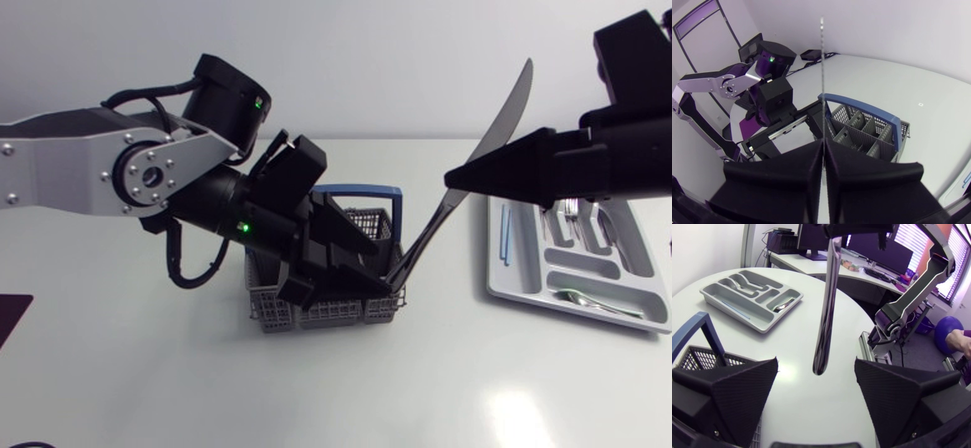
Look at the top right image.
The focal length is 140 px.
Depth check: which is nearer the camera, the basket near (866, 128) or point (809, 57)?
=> The basket near (866, 128), I think.
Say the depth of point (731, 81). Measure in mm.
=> Around 223 millimeters.
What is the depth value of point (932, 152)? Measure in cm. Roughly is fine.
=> Roughly 31 centimeters from the viewpoint.
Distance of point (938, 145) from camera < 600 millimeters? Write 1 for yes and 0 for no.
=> 1
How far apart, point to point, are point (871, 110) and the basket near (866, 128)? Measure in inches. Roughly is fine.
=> Best guess: 5 inches.
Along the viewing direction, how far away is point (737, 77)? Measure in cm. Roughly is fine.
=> 22 centimeters.
